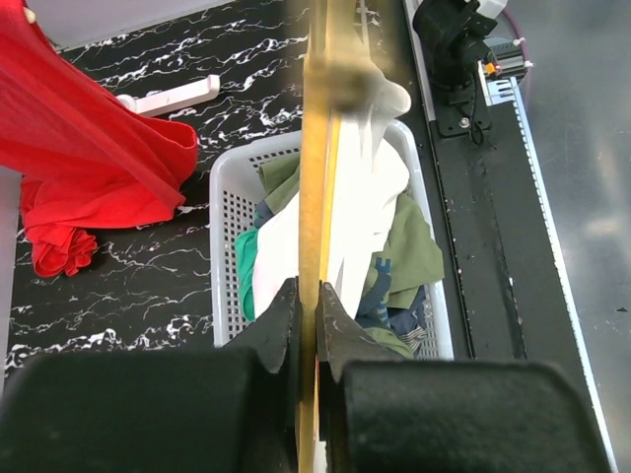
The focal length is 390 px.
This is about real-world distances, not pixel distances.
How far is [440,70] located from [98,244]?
0.608 meters

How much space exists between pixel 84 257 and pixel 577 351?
0.732m

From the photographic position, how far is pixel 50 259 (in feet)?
2.077

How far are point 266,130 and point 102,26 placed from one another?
44.5 cm

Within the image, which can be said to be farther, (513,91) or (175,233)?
(175,233)

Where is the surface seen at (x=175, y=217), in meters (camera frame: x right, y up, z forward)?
(-0.233, 0.038, 0.630)

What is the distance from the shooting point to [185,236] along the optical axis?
0.618m

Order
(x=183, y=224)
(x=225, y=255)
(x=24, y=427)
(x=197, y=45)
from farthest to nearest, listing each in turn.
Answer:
(x=197, y=45)
(x=183, y=224)
(x=225, y=255)
(x=24, y=427)

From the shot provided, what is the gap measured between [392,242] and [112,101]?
0.326 m

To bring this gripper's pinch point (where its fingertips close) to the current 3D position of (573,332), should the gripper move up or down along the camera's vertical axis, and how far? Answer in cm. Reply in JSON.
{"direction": "down", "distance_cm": 9.4}

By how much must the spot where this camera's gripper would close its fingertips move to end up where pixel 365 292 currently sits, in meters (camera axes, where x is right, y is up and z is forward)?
(0.050, -0.032, 0.233)

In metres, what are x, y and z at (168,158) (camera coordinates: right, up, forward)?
(-0.198, 0.109, 0.510)

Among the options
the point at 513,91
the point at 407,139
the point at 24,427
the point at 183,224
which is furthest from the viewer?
the point at 183,224

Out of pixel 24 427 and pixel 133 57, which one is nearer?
pixel 24 427

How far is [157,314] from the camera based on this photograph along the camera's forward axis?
60.0 centimetres

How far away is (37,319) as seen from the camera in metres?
0.649

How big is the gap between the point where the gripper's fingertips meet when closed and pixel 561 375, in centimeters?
11.8

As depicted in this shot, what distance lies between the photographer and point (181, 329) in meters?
0.585

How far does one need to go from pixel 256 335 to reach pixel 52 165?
0.599 m

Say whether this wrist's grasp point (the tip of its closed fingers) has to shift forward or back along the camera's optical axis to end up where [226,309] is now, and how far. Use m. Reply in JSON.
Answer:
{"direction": "forward", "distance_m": 0.322}

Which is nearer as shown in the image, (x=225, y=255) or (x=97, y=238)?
(x=225, y=255)

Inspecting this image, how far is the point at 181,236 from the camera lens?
619 mm

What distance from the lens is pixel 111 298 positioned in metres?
0.625

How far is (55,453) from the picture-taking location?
0.094ft

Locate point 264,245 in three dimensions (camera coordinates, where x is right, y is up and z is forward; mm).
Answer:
(-54, -6, 399)

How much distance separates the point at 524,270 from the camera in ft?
1.612

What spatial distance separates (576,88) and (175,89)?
2.040 ft
